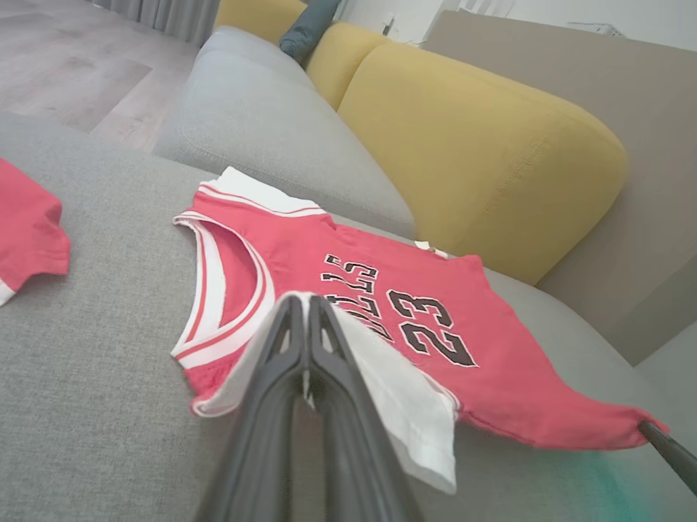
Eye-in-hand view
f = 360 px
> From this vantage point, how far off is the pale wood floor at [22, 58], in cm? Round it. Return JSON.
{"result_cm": 128}
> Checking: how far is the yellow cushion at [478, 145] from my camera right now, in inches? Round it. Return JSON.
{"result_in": 32}
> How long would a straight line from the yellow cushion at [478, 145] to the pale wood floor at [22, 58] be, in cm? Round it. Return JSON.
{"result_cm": 178}
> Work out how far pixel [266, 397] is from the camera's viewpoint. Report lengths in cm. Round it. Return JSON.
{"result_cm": 7}
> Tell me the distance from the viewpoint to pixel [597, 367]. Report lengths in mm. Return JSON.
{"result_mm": 525}
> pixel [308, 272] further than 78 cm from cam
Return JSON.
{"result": false}
